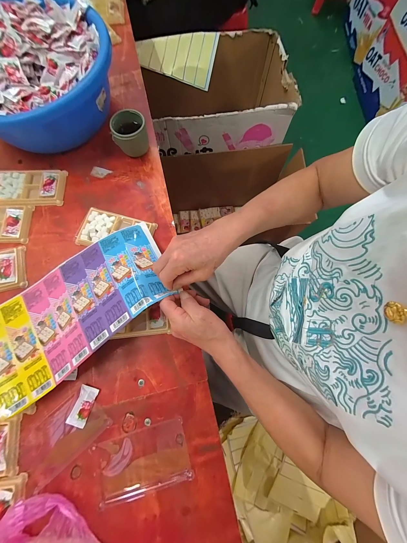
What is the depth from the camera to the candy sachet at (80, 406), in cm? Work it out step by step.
Opposite edges: (90, 386), (73, 426)
Physical span parallel to the image plane ≈ 6.9 cm
Span in the image = √((90 − 73)² + (426 − 386)²) = 43 px
Focal length ≈ 210 px
Distance from the camera = focal length × physical span / span in the image = 210 × 6.9 / 43 = 33.7 cm
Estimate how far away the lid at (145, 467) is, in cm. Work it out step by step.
Opposite edges: (101, 479), (187, 448)
Physical span parallel to the image plane ≈ 13.8 cm
Span in the image = √((187 − 101)² + (479 − 448)²) = 91 px
Distance from the camera = focal length × physical span / span in the image = 210 × 13.8 / 91 = 31.8 cm
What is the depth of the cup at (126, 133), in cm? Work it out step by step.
Opposite edges: (130, 109), (131, 157)
Physical span parallel to the image plane ≈ 9.8 cm
Span in the image = √((131 − 130)² + (157 − 109)²) = 48 px
Distance from the camera = focal length × physical span / span in the image = 210 × 9.8 / 48 = 42.9 cm
